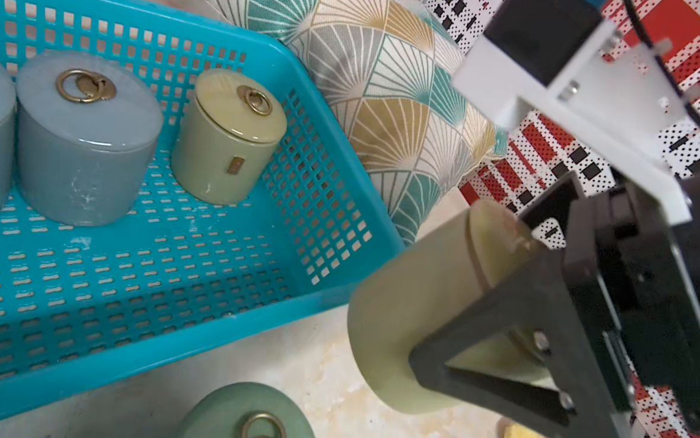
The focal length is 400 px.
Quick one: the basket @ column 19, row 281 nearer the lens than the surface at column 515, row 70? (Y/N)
N

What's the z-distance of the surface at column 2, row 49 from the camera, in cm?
Close to 27.3cm.

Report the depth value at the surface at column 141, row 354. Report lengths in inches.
Somewhere near 6.8in.

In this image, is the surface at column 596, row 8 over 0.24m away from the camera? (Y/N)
N

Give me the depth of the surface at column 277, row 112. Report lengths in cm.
Roughly 35.4cm.

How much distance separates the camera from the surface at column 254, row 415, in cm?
It's about 19.8cm away.

